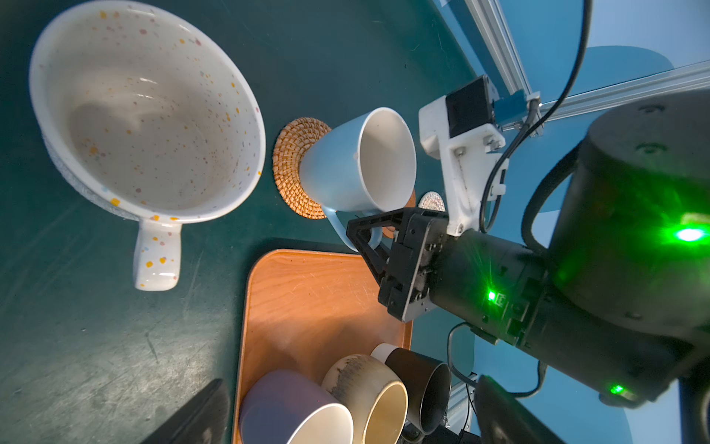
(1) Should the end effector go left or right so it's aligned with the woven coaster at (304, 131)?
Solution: left
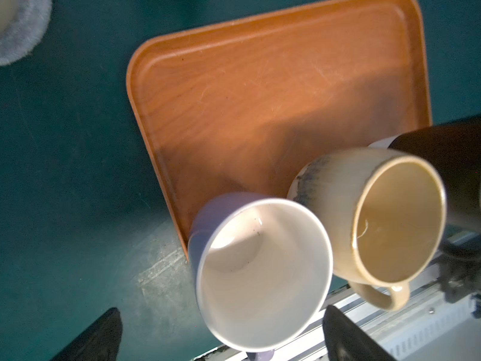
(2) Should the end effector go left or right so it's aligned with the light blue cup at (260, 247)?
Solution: right
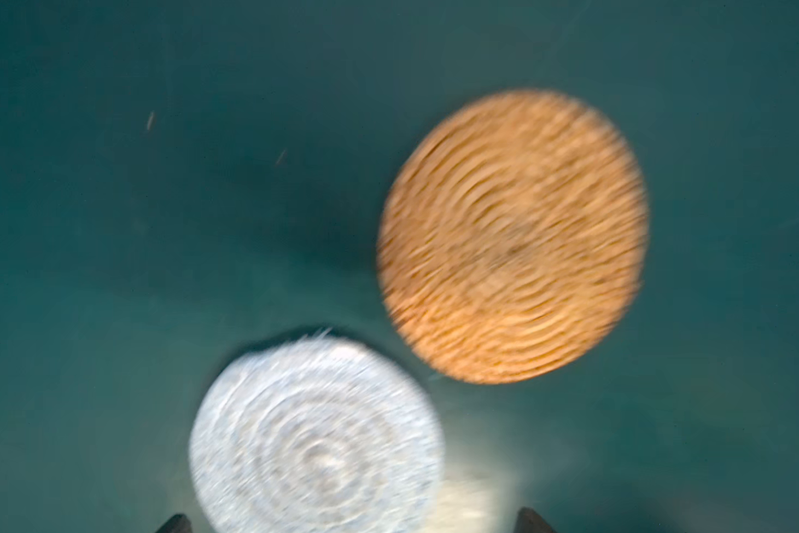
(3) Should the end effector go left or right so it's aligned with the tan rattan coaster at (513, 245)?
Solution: right
